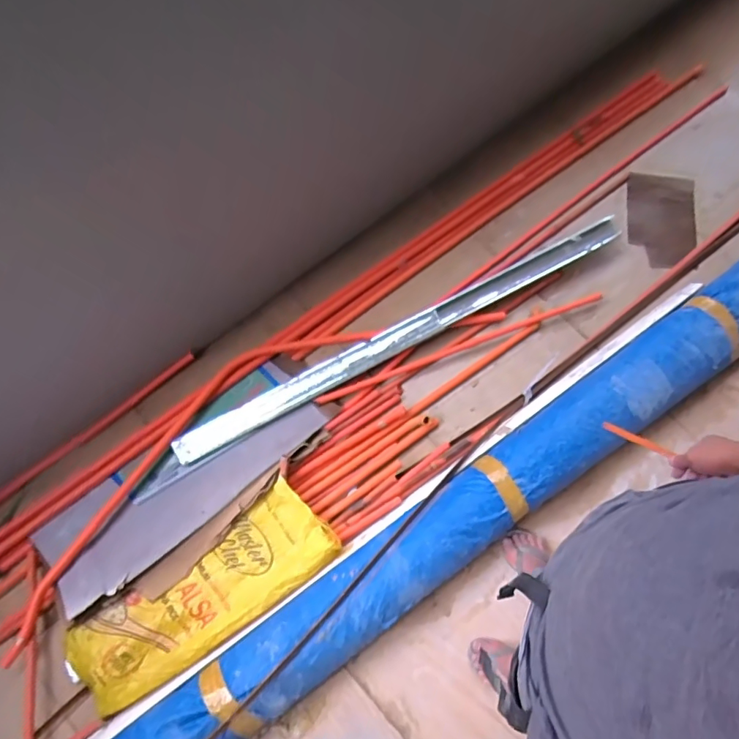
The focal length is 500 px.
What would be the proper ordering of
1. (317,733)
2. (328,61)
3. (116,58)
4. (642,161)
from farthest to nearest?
(642,161)
(328,61)
(116,58)
(317,733)

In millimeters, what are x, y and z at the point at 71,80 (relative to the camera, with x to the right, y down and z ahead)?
(-612, -591, 1296)

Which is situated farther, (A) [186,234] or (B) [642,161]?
(B) [642,161]

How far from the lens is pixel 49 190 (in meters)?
1.371

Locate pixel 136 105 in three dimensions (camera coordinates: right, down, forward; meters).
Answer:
(-0.494, -0.561, 1.315)

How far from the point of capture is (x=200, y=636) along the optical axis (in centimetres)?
120.3

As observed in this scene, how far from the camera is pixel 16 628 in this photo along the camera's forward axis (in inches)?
51.05

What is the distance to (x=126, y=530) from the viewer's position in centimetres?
135.6

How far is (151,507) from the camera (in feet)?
4.513

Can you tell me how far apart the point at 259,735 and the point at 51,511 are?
2.540ft

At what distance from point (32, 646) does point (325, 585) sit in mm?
728

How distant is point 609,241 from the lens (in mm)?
1570

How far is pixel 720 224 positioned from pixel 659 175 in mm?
267

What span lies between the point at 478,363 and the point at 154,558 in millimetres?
1014

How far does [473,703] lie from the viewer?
113.1 centimetres

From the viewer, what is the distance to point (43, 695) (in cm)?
123.2

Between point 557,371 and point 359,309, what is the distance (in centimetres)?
66.4

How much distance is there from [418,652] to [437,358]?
32.07 inches

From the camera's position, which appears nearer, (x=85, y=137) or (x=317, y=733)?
(x=317, y=733)

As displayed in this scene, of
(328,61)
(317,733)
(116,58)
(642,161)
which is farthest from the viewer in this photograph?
(642,161)

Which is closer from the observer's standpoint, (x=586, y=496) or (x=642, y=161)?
(x=586, y=496)

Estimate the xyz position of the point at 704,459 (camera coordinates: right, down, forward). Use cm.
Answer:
(45.9, 12.2, 61.7)

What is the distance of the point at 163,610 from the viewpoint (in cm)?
122.8
